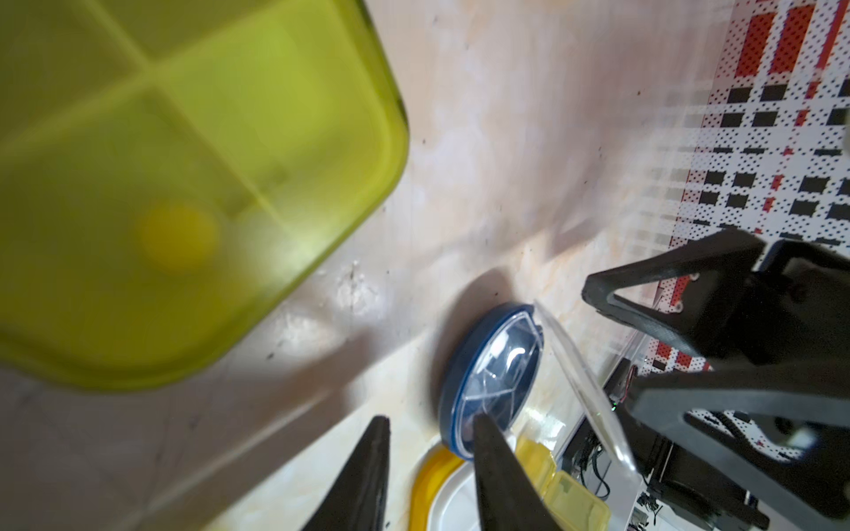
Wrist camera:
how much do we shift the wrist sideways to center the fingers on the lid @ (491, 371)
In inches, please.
Right 1.1in.
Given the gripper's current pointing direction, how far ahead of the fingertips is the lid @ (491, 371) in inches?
1.5in.
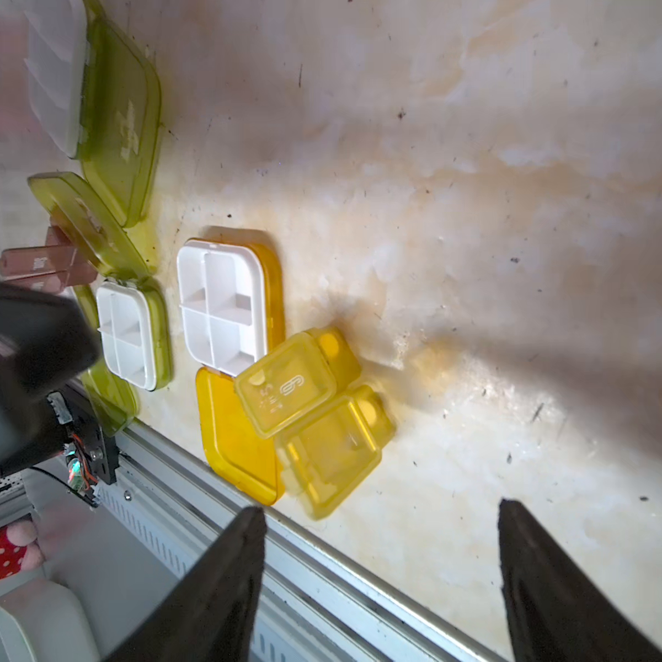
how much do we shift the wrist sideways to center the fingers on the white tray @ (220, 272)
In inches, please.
Left 3.1in.
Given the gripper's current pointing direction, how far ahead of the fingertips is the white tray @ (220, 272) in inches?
4.5in.
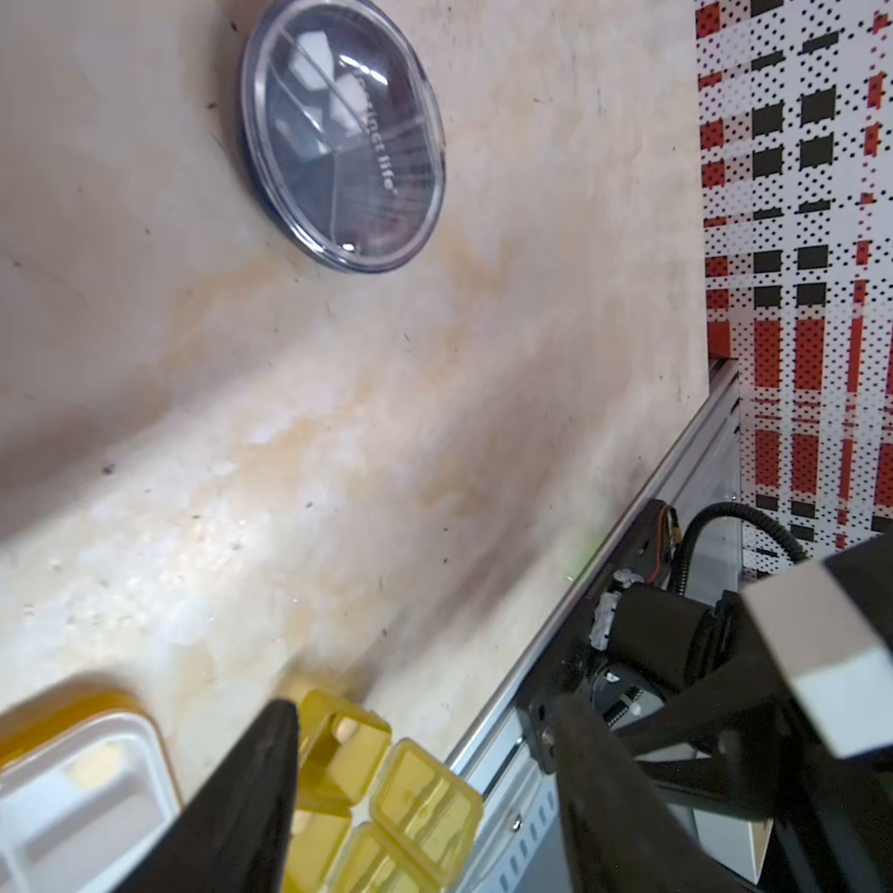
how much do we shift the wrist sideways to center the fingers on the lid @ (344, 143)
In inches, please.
Left 0.9in.
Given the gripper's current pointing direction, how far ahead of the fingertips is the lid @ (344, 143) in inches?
4.5in.
